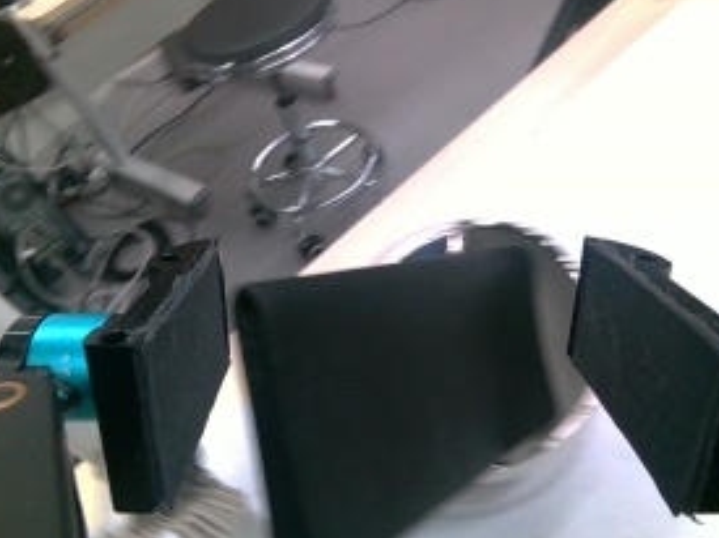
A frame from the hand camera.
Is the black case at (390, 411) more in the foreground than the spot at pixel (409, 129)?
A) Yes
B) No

A

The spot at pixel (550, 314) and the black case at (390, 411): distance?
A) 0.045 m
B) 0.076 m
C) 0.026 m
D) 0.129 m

D

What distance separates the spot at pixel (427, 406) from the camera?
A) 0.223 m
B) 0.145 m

A

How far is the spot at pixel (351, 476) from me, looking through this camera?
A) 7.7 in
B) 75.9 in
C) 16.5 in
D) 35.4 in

A

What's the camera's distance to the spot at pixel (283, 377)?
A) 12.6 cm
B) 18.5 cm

B

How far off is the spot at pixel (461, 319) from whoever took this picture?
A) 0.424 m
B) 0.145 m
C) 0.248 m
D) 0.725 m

C

